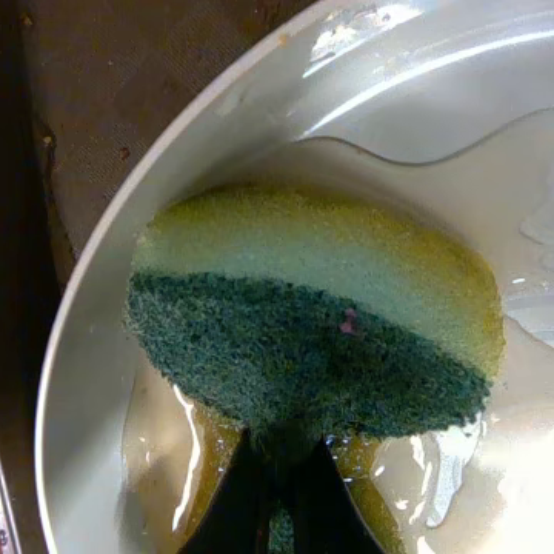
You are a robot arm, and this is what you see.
Operator: is the sponge at x=314, y=308 thinner than 8.1 cm across
True or false?
Robot: True.
Operator: Please tell me how long the sponge at x=314, y=308 is.
Robot: About 6.2 cm.
